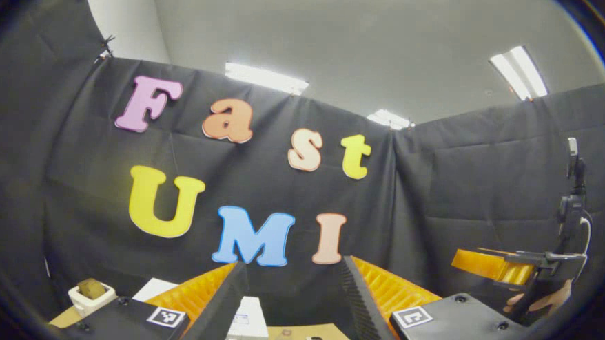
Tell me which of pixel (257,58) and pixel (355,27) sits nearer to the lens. pixel (355,27)
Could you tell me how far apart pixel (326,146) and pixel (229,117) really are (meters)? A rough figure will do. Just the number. 0.6
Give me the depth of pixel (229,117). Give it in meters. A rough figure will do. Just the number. 1.0
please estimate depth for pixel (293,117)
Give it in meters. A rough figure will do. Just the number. 1.2
